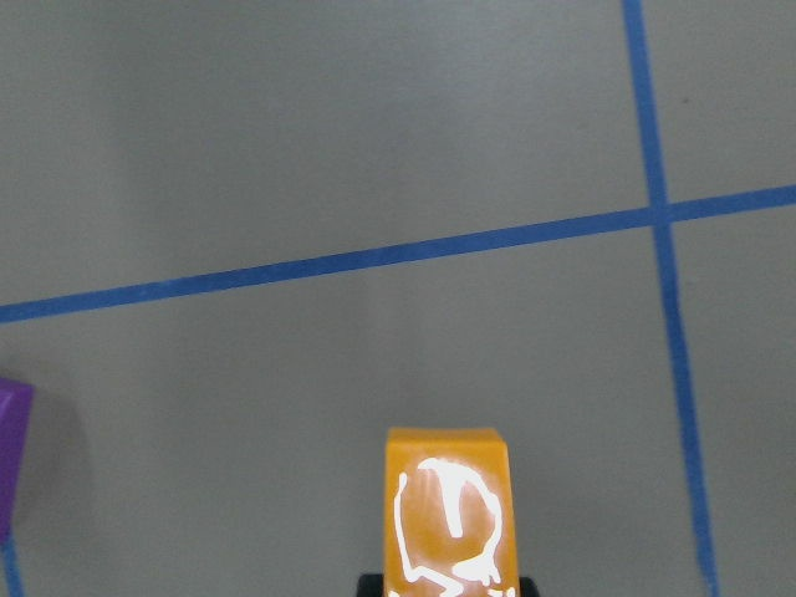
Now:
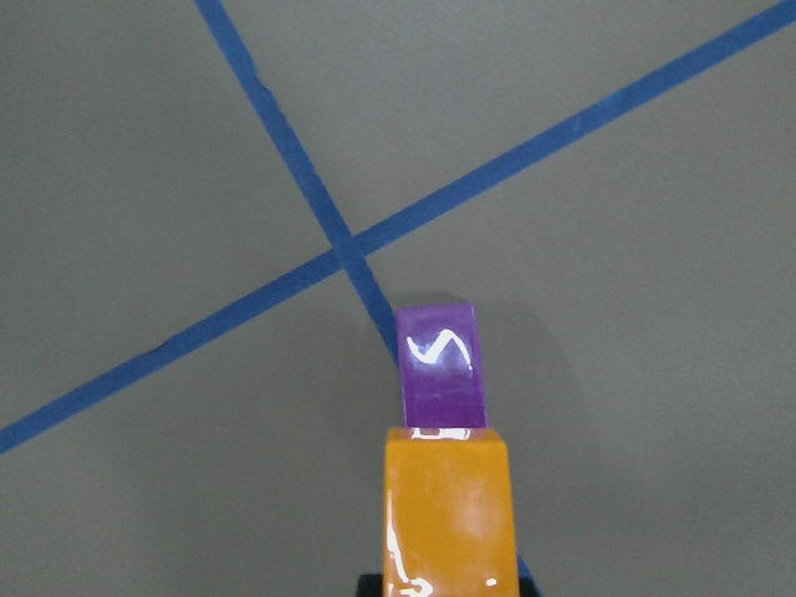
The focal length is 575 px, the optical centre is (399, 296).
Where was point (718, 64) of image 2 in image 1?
[268, 283]
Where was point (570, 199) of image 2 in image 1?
[138, 339]
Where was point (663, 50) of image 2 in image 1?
[234, 259]
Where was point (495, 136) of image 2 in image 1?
[102, 275]
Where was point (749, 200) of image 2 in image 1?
[258, 386]
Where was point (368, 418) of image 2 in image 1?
out of view
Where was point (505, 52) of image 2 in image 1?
[127, 219]
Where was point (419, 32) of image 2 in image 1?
[72, 182]
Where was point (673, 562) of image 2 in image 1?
out of view
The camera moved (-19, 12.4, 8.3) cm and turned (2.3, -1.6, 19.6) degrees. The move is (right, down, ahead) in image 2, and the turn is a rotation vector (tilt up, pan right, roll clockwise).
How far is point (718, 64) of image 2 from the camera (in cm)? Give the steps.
Same point in image 1: (268, 283)
Lens distortion: small
Without the rotation = (268, 283) rotated by (-2.3, 1.6, -19.6) degrees = (291, 347)
Shift in x = 291 - 718 = -427 px
Pixels from centre = 291 - 399 = -108 px
Depth = (focal length * move right - pixels from centre * move ahead) / shift = (575 * (-19) - (-108) * 8.3) / (-427) = (-10925 - (-896.4)) / (-427) = -10028.6 / (-427) = 23.5 cm
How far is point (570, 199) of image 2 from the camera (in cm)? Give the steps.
Same point in image 1: (138, 339)
Lens distortion: small
Without the rotation = (138, 339) rotated by (-2.3, 1.6, -19.6) degrees = (188, 443)
Shift in x = 188 - 570 = -382 px
Pixels from centre = 188 - 399 = -211 px
Depth = (focal length * move right - pixels from centre * move ahead) / shift = (575 * (-19) - (-211) * 8.3) / (-382) = (-10925 - (-1751.3)) / (-382) = -9173.7 / (-382) = 24.0 cm
